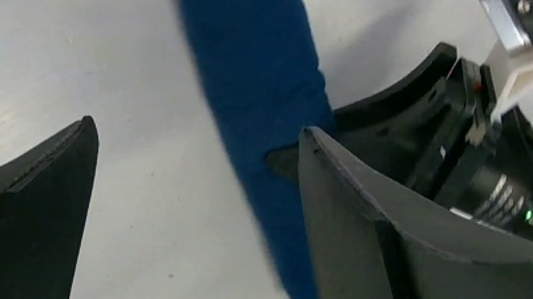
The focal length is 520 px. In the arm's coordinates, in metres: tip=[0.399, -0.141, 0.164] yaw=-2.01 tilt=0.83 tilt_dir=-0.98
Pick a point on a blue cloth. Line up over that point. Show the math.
Blue cloth: pixel (247, 27)
Where the gripper would land: (69, 56)
Offset right in the picture ≈ 0.093 m
Offset up in the picture ≈ 0.015 m
Picture right, in the arm's axes = (cos(yaw), sin(yaw)) = (cos(-2.01), sin(-2.01)) = (-0.425, -0.905)
Picture up, in the arm's axes = (-sin(yaw), cos(yaw)) = (0.905, -0.425)
Move = offset right × picture right + offset up × picture up = 0.093 × (-0.425, -0.905) + 0.015 × (0.905, -0.425) = (-0.026, -0.091) m
Goal = tip + move = (0.399, -0.141) + (-0.026, -0.091) = (0.373, -0.232) m
Length of the move = √((-0.026)² + (-0.091)²) = 0.095 m
Lined up before moving (within 0.02 m)? 0.095 ≥ 0.02, so no
